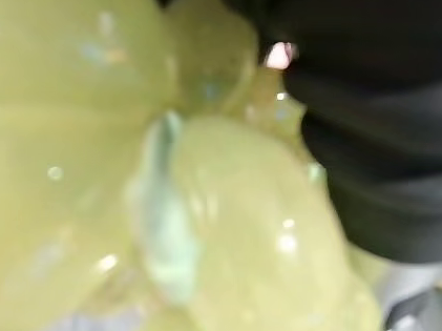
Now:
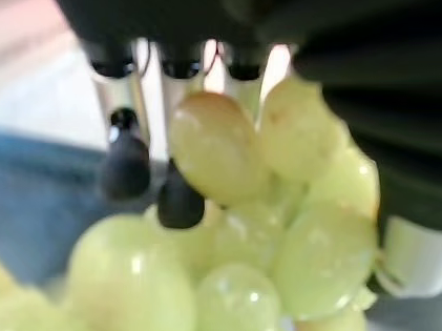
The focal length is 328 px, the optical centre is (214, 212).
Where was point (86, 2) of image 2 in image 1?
moved
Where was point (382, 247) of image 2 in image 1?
moved
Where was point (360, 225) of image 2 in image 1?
moved
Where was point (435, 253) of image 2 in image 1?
moved
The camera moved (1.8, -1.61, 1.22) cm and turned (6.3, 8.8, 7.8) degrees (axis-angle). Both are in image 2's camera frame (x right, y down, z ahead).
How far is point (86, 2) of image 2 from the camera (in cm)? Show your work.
In image 1: it moved, so can't triangulate
Estimated depth: about 7.2 cm
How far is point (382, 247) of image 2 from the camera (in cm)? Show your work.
In image 1: it moved, so can't triangulate
Estimated depth: about 8.2 cm
